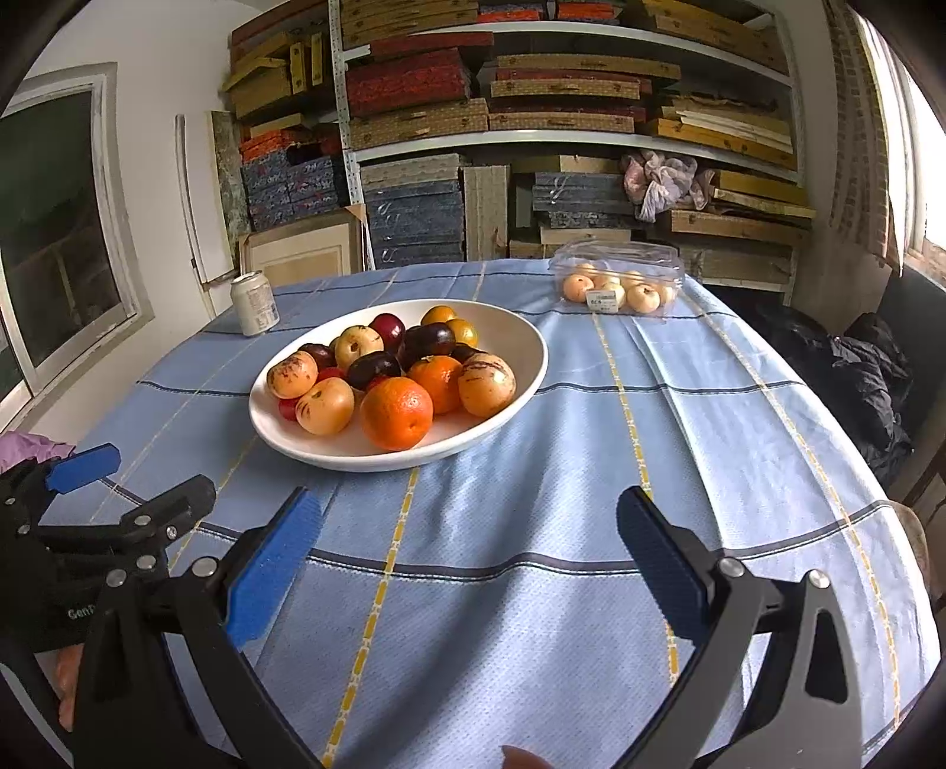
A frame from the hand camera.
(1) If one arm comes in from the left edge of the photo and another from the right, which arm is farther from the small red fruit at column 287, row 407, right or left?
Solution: right
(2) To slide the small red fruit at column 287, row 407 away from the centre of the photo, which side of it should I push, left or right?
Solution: right
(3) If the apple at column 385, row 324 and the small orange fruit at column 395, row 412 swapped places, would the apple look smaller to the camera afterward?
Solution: no
